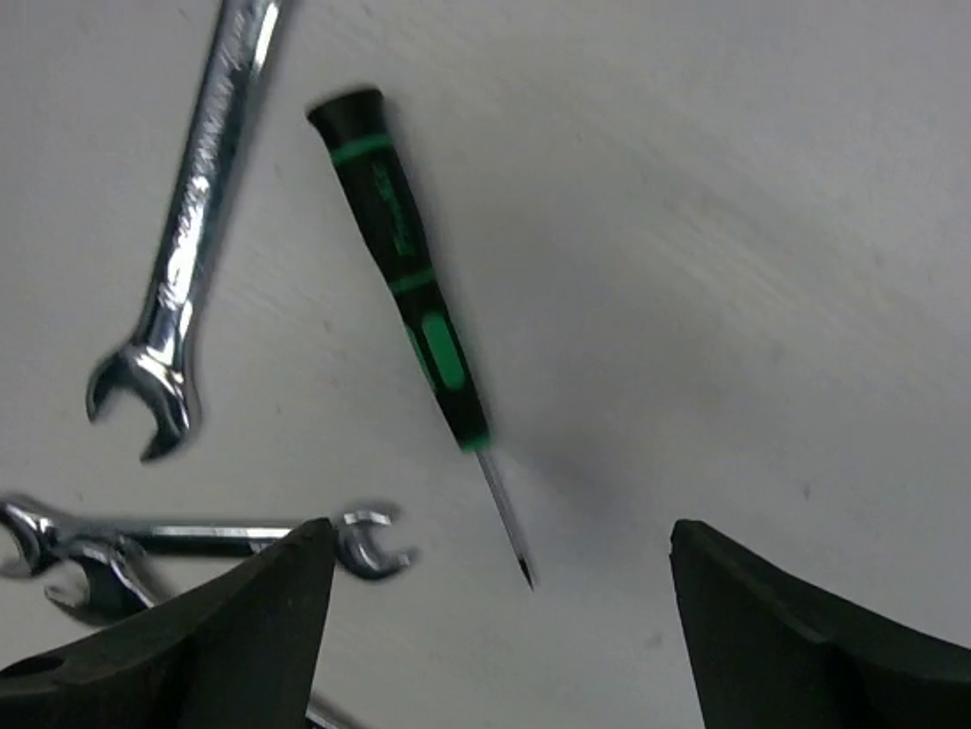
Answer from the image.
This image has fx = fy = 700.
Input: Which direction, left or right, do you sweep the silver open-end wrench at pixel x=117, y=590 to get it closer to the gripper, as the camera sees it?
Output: right
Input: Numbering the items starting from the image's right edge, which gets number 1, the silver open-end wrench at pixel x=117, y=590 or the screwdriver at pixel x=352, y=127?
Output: the screwdriver
